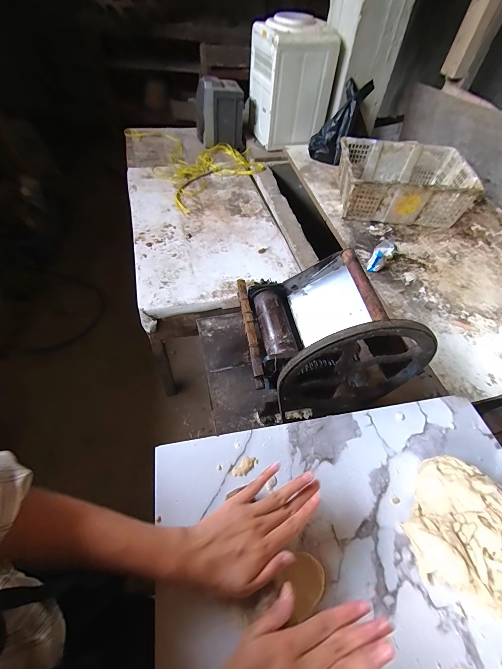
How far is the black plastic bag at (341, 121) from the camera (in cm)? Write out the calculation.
Edges: (373, 81), (321, 162)
Physical size ≈ 43.9 cm
Size in the image = sqrt((373 - 321)^2 + (162 - 81)^2) = 96 px
Focal length ≈ 300 px
Distance = focal length * physical size / size in the image = 300 * 43.9 / 96 = 137.2 cm
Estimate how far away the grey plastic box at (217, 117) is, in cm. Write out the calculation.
Edges: (211, 76), (209, 148)
Physical size ≈ 36.0 cm
Size in the image = sqrt((211 - 209)^2 + (148 - 76)^2) = 72 px
Distance = focal length * physical size / size in the image = 300 * 36.0 / 72 = 150.0 cm
